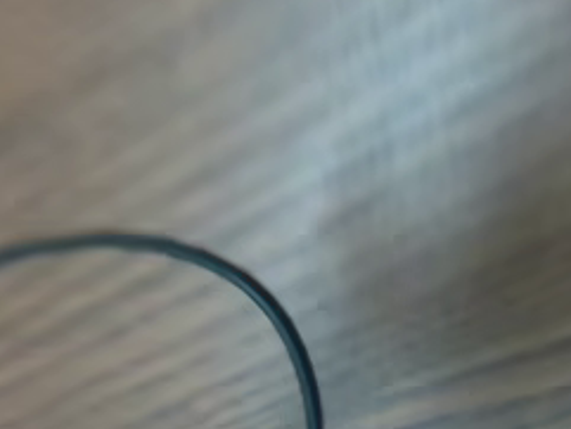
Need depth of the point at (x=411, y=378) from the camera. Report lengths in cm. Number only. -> 21.2
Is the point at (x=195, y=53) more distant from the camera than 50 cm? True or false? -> false
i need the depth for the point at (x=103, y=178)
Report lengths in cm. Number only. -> 22.8
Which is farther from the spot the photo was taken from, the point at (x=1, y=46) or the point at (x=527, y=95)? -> point at (x=1, y=46)
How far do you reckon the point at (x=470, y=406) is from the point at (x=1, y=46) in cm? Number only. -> 17.2
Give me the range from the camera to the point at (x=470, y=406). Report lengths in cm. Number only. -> 20.8
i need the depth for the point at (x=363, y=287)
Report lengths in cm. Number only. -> 21.2
